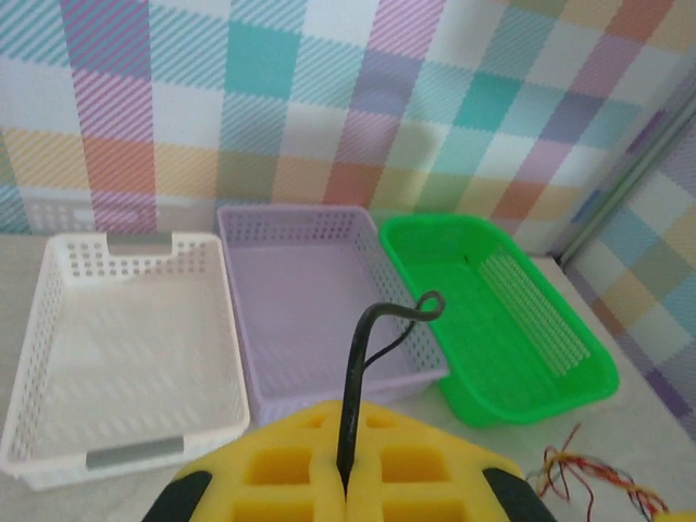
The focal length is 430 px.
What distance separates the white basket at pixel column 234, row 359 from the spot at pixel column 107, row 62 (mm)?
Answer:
382
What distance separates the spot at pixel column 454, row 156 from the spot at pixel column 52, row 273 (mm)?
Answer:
612
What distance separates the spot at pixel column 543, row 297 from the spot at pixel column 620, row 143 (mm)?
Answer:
351
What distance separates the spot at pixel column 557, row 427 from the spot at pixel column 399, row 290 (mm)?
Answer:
307
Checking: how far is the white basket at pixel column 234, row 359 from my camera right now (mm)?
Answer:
480
